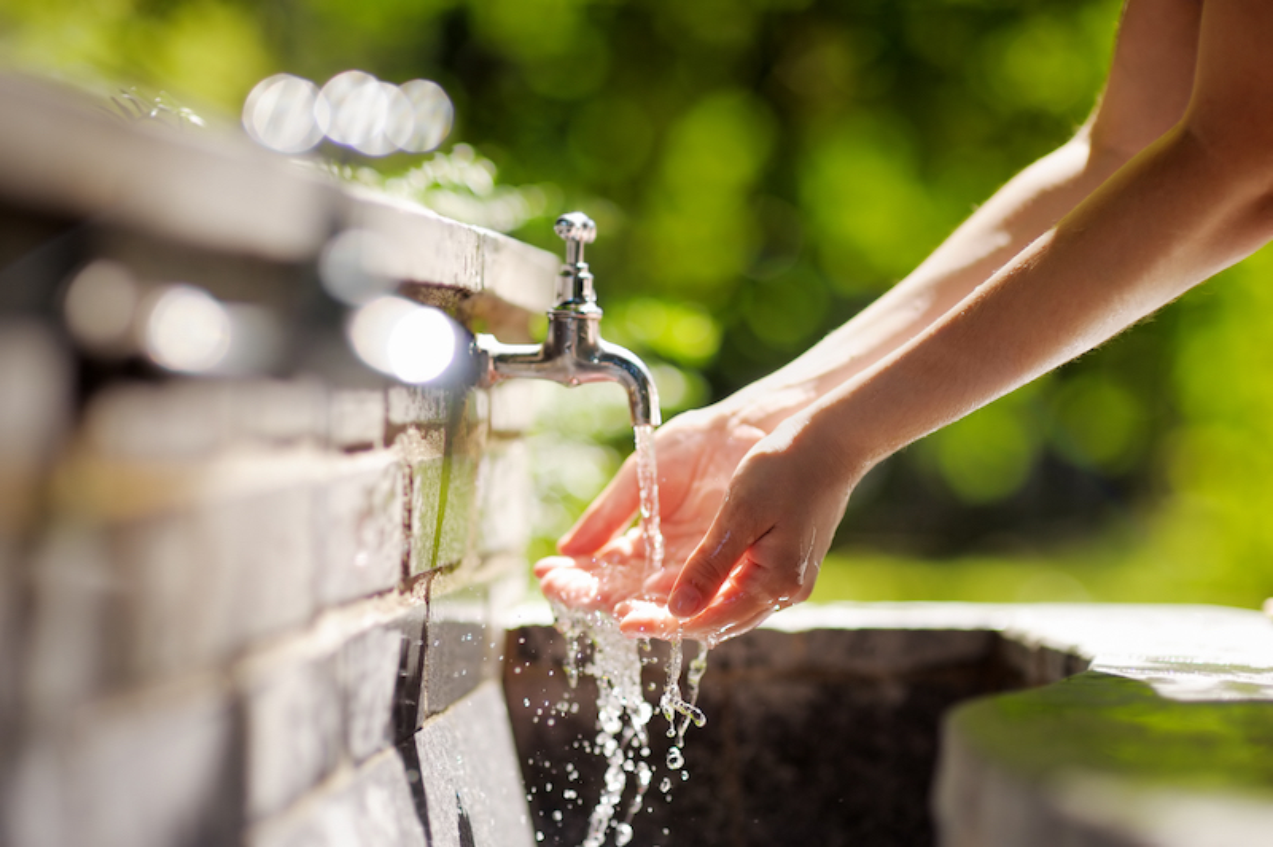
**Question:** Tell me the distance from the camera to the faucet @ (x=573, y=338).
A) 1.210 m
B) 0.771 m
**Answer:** B

